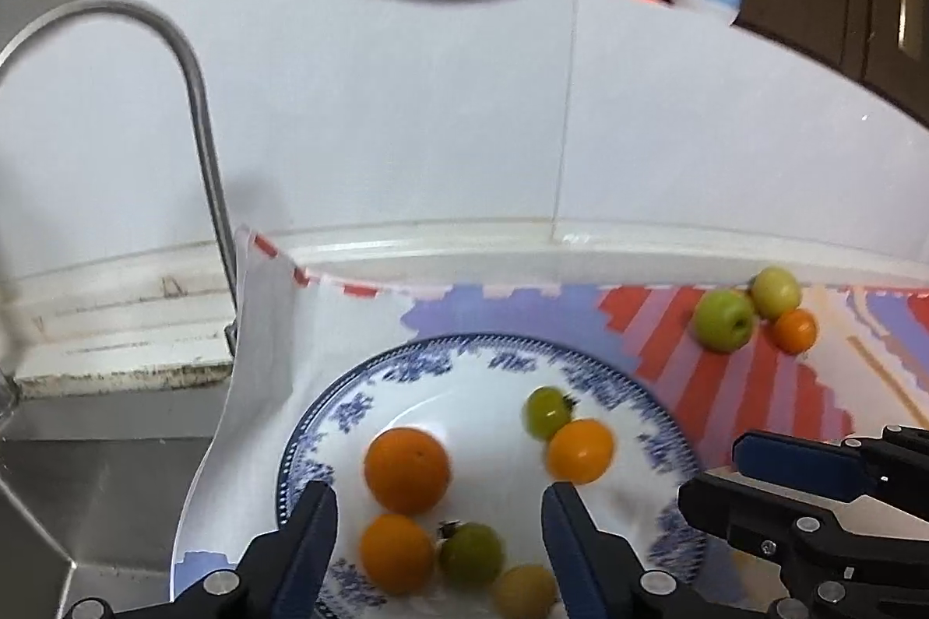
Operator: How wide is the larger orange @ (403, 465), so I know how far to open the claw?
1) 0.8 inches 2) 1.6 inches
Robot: 2)
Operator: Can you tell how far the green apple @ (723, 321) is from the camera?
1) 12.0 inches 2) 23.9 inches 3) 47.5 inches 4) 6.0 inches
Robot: 1)
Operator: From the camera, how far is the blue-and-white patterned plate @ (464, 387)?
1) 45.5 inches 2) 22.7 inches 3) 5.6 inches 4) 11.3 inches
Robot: 4)
